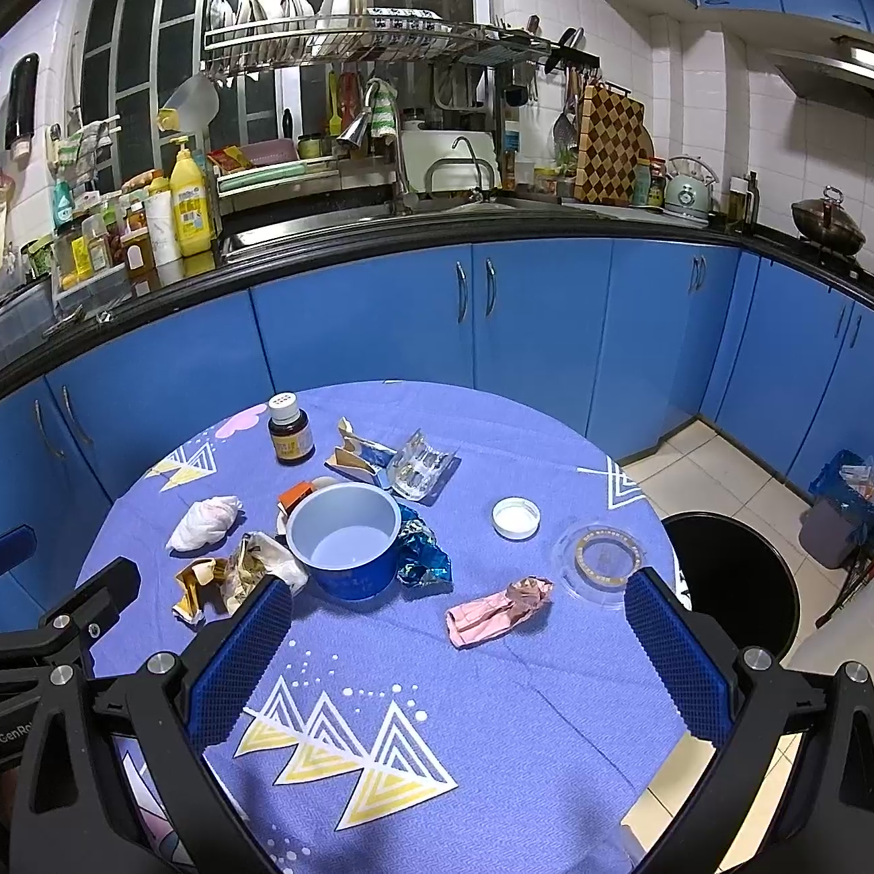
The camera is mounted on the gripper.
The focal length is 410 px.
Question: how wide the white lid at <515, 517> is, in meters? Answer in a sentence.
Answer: The white lid at <515, 517> is approximately 0.042 meters in width.

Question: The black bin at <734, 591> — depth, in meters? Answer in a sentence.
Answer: The black bin at <734, 591> sits 0.442 meters from the camera.

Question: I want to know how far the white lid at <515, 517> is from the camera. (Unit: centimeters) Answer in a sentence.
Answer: In camera coordinates, the white lid at <515, 517> has a depth of 35.4 centimeters.

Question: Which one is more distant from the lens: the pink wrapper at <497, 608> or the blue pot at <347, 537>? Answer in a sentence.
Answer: Between the blue pot at <347, 537> and the pink wrapper at <497, 608>, the one that lies farther from the camera is the blue pot.

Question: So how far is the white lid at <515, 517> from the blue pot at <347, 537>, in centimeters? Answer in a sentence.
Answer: The distance separating the white lid at <515, 517> and the blue pot at <347, 537> is roughly 14.4 centimeters.

